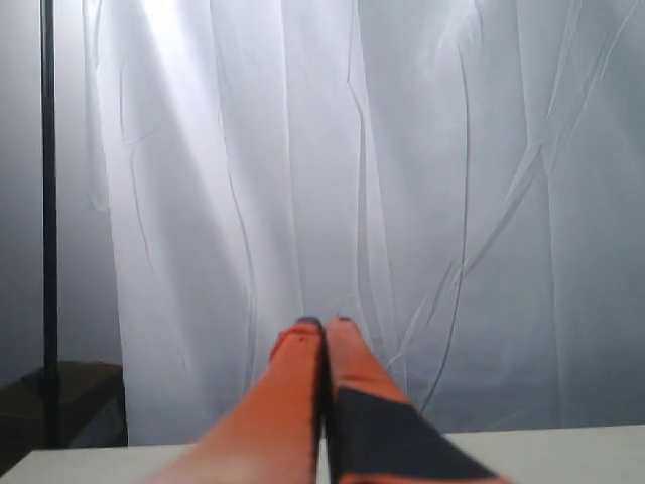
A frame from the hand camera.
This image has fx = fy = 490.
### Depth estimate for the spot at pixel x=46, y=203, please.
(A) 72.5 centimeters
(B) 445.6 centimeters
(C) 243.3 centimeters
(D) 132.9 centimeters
(A)

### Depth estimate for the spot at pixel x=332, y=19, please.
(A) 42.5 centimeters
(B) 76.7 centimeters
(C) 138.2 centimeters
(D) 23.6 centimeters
(B)

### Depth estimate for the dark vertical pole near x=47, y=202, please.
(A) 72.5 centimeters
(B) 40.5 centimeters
(A)

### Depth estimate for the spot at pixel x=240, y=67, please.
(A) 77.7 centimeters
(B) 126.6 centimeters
(A)

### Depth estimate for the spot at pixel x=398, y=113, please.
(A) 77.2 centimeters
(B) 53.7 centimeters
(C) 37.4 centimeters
(A)

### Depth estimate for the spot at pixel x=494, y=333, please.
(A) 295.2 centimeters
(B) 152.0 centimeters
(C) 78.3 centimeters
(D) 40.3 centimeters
(C)

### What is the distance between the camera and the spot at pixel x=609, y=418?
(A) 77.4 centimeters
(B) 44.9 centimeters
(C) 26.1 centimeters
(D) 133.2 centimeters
(A)

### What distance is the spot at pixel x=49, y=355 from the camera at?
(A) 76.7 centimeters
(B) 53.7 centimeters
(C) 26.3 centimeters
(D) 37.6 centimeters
(A)

